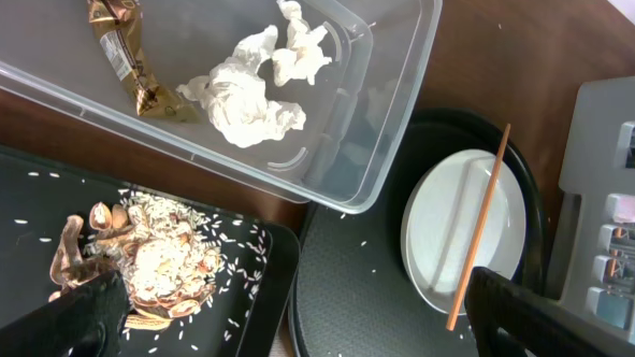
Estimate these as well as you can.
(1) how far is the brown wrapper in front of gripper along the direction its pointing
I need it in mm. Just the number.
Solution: 186
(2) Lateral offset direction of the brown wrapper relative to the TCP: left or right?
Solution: left
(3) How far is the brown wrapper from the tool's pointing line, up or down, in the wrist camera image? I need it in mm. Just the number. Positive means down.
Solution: -67
